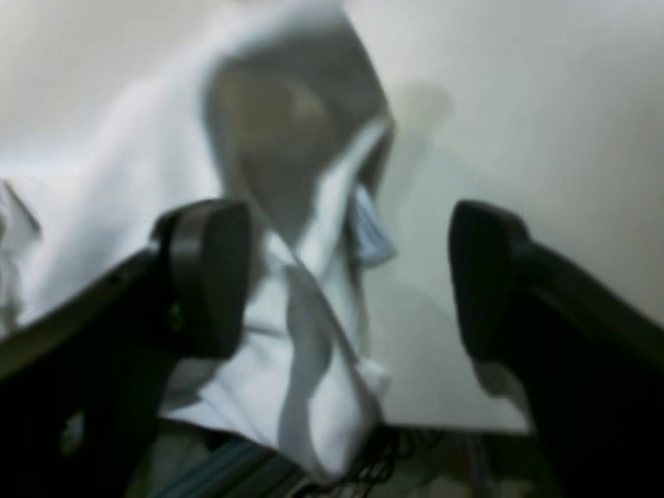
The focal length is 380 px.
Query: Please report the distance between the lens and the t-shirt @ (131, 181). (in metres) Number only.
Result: 0.14
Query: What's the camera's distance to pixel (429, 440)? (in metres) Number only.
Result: 0.15
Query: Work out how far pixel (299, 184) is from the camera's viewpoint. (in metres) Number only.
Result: 0.16
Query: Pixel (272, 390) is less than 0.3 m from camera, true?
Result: yep
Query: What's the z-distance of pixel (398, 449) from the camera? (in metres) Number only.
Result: 0.16
